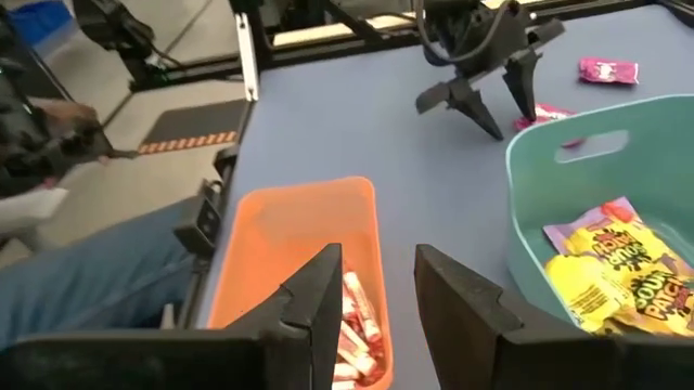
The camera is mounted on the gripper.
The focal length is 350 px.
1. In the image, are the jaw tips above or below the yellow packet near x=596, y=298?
above
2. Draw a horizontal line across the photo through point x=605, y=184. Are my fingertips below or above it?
below
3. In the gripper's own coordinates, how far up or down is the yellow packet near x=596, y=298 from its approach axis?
down by 9.7 centimeters
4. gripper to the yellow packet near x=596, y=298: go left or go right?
right
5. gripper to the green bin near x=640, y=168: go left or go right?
right
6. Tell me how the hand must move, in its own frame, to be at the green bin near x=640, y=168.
right by 23.5 centimeters, down by 2.6 centimeters and forward by 18.8 centimeters
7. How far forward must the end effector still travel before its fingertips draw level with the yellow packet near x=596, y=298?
approximately 10.7 centimeters
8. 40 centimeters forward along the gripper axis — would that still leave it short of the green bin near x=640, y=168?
no
